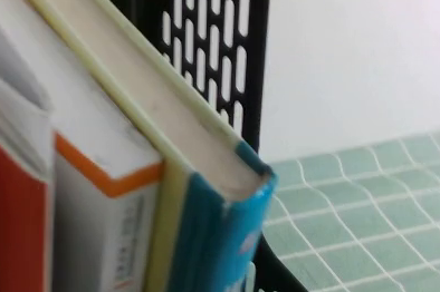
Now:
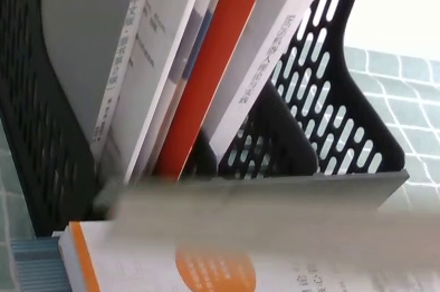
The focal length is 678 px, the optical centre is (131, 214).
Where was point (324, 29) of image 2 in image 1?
hidden
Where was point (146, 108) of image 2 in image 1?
out of view
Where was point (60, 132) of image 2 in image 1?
out of view
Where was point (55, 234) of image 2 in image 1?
out of view
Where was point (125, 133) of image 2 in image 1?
out of view
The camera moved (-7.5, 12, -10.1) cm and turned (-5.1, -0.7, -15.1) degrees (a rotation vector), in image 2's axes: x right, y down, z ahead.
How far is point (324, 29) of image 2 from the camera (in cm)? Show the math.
In image 1: hidden, so can't triangulate
Estimated depth: about 56.5 cm
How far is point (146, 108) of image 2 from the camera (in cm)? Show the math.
In image 1: out of view, so can't triangulate
Estimated depth: about 35.3 cm
